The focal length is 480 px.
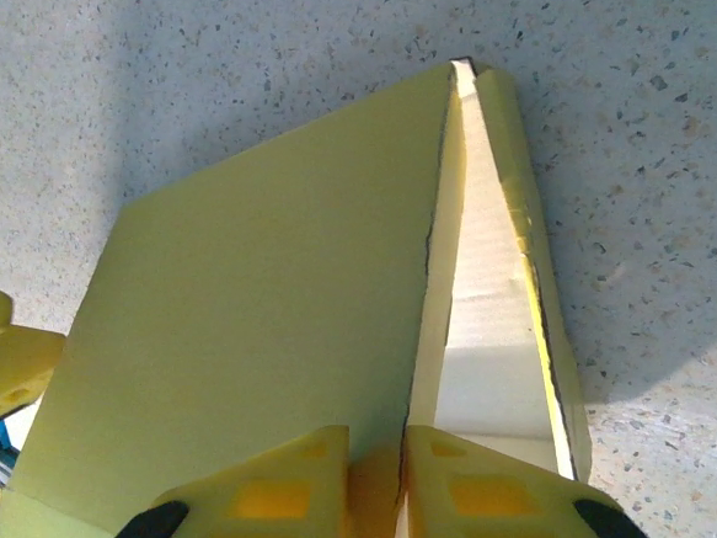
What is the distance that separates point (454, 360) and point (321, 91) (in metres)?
0.12

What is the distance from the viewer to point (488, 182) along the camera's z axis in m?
0.17

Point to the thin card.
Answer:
(400,477)

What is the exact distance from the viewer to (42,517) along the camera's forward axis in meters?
0.17

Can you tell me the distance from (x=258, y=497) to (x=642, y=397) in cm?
14.6

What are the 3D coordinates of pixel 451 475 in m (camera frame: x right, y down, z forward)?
(0.014, 0.030, 0.070)

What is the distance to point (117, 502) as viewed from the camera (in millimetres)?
146

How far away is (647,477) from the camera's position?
0.17m

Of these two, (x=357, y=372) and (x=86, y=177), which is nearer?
(x=357, y=372)

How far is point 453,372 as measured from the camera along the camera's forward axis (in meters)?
0.20

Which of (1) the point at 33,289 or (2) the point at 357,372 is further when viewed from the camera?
(1) the point at 33,289

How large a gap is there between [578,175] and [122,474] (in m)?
0.17

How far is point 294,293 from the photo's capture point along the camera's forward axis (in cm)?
13.0

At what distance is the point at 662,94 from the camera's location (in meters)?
0.14

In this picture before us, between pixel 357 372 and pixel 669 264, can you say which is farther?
pixel 669 264

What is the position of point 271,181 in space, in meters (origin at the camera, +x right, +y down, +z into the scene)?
(-0.029, -0.029, 0.161)

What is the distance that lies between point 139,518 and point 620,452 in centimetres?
17.0

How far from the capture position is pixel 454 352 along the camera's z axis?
7.80 inches
